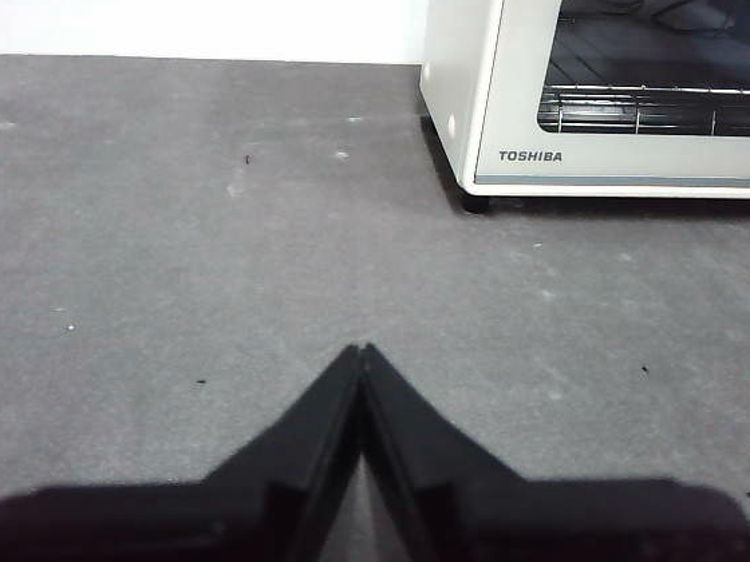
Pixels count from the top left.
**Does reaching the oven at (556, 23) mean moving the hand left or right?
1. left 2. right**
2

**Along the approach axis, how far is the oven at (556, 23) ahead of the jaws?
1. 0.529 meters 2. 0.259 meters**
2

